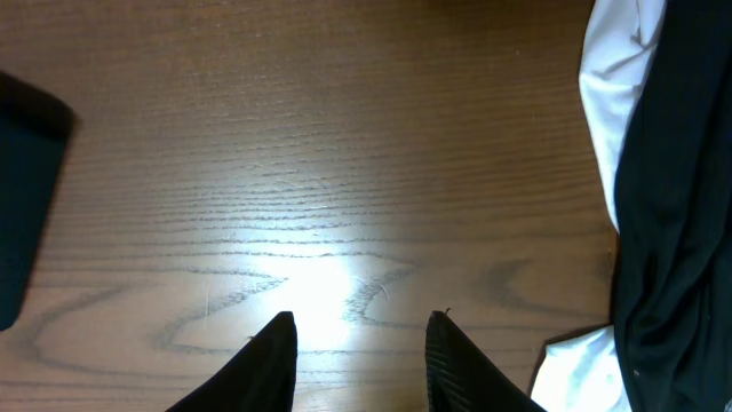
Input: Check the distance from my fingertips to the black fabric seen at <37, 119>. (in cm)
Output: 23.3 centimeters
Input: Relative to where the hand is now, is the black garment seen at <675, 169> left or right?
Output: right
